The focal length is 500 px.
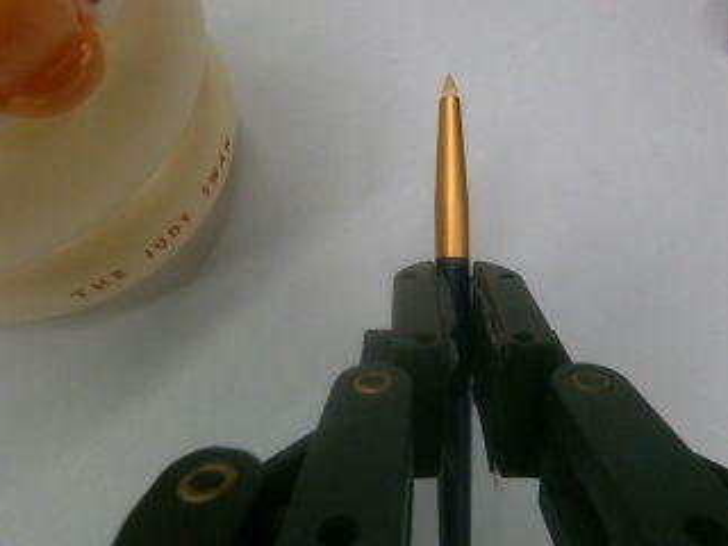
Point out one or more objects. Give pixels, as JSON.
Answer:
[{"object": "thin brush", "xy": [449, 171]}]

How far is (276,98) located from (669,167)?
0.133 meters

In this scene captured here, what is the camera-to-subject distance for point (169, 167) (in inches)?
4.46

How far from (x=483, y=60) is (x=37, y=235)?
0.141m

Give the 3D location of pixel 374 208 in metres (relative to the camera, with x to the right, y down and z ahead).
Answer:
(0.003, -0.020, 0.150)

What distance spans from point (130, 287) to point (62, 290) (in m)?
0.025

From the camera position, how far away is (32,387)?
0.131 metres

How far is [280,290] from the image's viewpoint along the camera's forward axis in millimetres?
141

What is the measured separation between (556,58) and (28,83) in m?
0.161

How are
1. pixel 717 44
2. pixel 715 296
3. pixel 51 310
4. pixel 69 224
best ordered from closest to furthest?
pixel 69 224 < pixel 51 310 < pixel 715 296 < pixel 717 44

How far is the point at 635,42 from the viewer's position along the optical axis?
0.570ft

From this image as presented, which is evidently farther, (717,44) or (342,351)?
(717,44)

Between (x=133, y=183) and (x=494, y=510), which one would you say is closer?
(x=133, y=183)

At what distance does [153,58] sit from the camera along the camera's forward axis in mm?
90

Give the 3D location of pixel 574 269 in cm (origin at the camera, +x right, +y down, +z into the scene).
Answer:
(6.5, -0.1, 14.8)

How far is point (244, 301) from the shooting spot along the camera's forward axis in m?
0.140

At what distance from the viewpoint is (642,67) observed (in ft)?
0.560

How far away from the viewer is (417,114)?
160 millimetres
